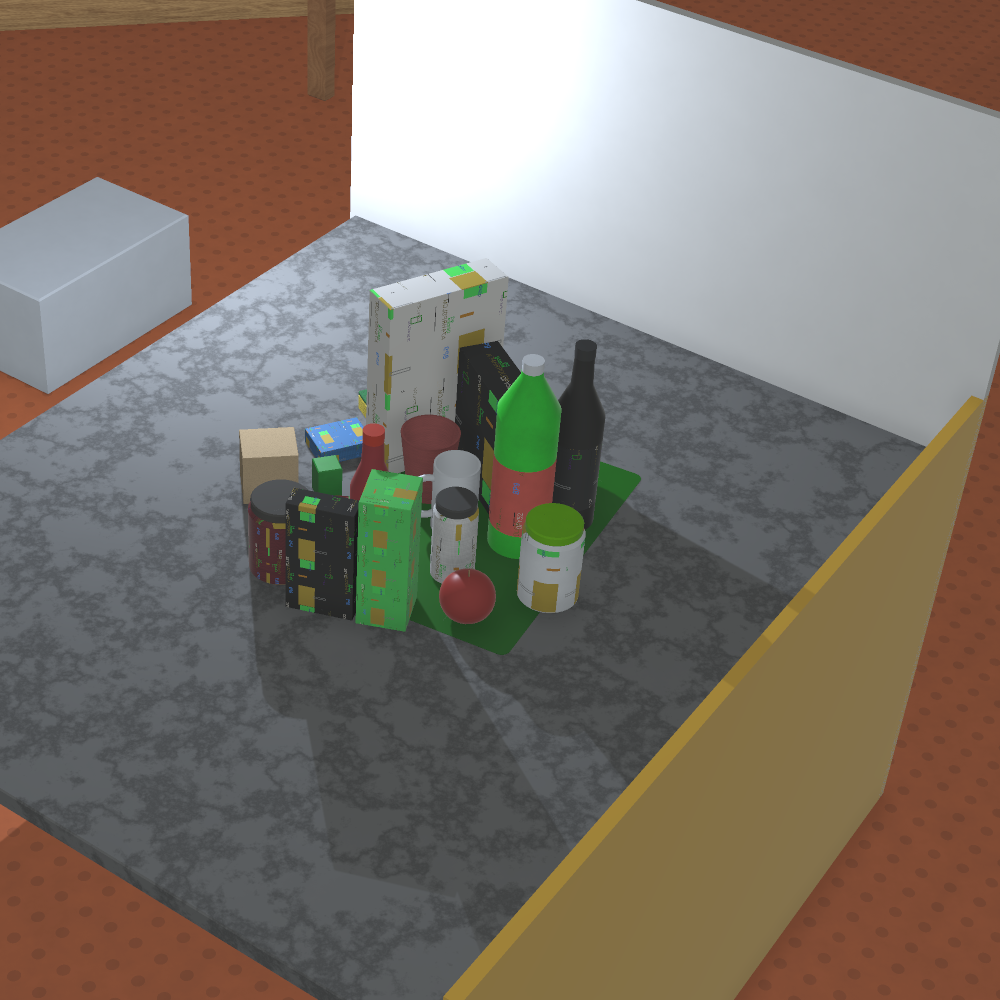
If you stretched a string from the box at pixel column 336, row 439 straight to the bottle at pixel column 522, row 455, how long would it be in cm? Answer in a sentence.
Taking depth into account, the box at pixel column 336, row 439 and the bottle at pixel column 522, row 455 are 39cm apart.
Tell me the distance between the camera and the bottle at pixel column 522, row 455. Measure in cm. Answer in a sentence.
The estimated depth of the bottle at pixel column 522, row 455 from the camera is 267cm.
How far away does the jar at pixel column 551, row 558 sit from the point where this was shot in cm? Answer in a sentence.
The jar at pixel column 551, row 558 has a depth from the camera of 262cm.
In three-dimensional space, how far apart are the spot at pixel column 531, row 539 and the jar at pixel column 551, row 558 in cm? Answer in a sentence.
distance from the spot at pixel column 531, row 539 to the jar at pixel column 551, row 558 is roughly 4cm
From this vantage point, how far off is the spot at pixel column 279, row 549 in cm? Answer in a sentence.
In camera coordinates, the spot at pixel column 279, row 549 has a depth of 266cm.
